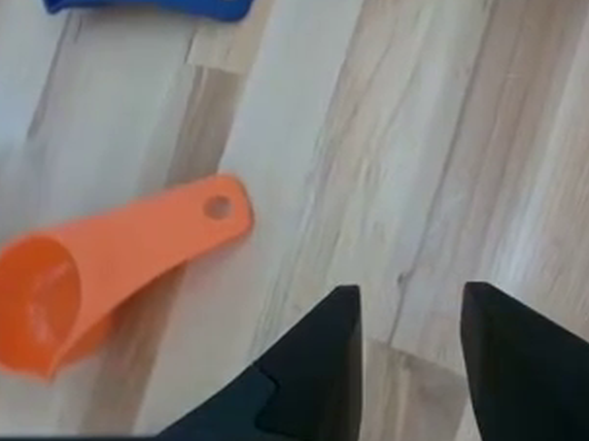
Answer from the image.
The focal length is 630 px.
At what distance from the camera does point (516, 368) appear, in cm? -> Approximately 7.7 cm.
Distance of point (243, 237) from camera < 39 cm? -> Yep
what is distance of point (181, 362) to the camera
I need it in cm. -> Estimated at 27.1 cm.
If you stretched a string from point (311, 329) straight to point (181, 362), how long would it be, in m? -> The distance is about 0.197 m.
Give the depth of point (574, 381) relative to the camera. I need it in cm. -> 6.7 cm or so.
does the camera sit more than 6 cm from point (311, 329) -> Yep
